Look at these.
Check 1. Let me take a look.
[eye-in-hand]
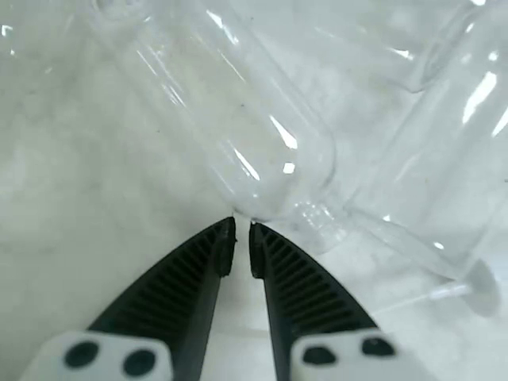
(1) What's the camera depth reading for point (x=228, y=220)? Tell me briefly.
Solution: Estimated at 13.4 centimetres.
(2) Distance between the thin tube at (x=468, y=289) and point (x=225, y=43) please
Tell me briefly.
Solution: It's about 13.8 centimetres.
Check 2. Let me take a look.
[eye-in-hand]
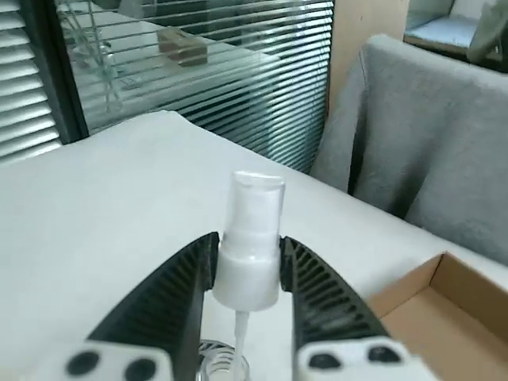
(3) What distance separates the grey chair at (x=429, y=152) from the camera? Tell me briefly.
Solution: 43.7 centimetres from the camera.
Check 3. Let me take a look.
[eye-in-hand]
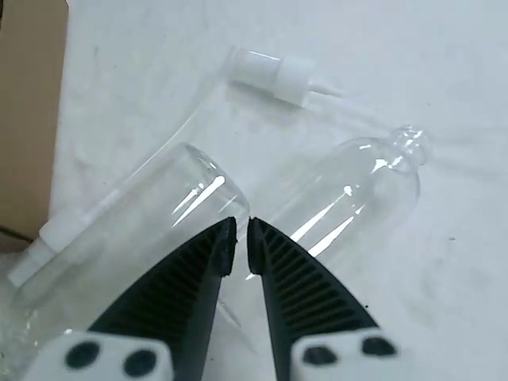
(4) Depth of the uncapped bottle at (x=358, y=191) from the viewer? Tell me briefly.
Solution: The uncapped bottle at (x=358, y=191) sits about 20.6 centimetres away.
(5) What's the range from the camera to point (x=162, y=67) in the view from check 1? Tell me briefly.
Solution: The depth is 14.7 centimetres.
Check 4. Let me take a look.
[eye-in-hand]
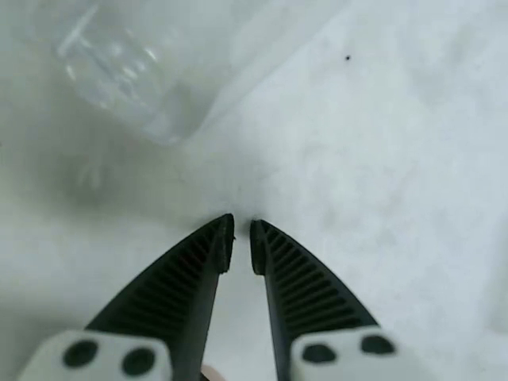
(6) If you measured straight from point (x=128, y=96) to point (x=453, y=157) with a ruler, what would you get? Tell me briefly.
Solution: Approximately 11.2 centimetres.
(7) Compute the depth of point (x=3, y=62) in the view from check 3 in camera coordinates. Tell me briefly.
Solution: 17.8 centimetres.
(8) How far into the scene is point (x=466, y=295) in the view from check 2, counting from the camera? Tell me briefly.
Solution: Its depth is about 37.8 centimetres.
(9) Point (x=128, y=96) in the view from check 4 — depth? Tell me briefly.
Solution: The camera is 11.8 centimetres from point (x=128, y=96) in the view from check 4.
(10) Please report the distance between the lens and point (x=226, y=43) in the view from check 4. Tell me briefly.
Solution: Roughly 11.0 centimetres.
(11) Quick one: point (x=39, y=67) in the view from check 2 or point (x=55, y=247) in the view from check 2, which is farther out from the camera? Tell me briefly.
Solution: Point (x=39, y=67) in the view from check 2 is more distant.
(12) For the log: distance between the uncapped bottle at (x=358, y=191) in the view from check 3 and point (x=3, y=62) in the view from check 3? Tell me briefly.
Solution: Somewhere around 19.8 centimetres.
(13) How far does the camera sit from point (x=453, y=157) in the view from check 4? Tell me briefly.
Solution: It's about 12.4 centimetres away.
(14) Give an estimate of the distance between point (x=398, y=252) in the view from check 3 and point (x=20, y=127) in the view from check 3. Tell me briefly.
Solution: Estimated: 21.1 centimetres.
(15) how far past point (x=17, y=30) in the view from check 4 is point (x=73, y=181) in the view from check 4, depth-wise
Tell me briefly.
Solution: Estimated 2.3 centimetres.
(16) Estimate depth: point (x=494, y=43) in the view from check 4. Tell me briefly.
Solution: The depth is 10.7 centimetres.
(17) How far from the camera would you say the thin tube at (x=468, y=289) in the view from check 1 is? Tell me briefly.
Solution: The thin tube at (x=468, y=289) in the view from check 1 sits about 14.0 centimetres away.
